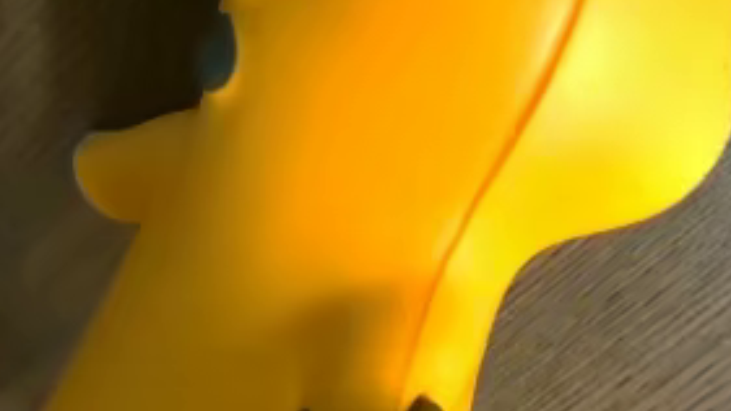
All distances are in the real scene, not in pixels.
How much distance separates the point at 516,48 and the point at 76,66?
91 mm

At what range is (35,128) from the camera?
15.8 cm

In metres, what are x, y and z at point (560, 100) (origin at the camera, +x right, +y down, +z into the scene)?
(0.023, -0.013, 0.099)

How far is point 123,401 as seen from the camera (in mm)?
110

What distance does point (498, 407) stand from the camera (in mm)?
167

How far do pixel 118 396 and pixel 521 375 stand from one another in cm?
8.3

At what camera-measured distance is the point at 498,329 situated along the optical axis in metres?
0.16

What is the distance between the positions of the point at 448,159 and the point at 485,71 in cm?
1.1

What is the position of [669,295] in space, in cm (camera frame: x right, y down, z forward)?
(5.6, 1.6, 15.8)

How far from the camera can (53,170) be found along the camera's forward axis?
0.527ft

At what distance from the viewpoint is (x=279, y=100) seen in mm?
103

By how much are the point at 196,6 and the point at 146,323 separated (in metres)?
0.06

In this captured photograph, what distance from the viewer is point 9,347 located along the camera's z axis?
17.2cm

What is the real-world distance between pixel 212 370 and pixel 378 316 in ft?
0.07

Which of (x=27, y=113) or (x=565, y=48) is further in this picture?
(x=27, y=113)

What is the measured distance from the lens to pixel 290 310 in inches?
4.04

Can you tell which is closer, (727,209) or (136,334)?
(136,334)

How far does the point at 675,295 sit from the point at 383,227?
0.08m

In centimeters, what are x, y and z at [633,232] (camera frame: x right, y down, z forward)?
(4.8, 0.5, 15.5)

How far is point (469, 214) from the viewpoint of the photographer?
10.1 cm
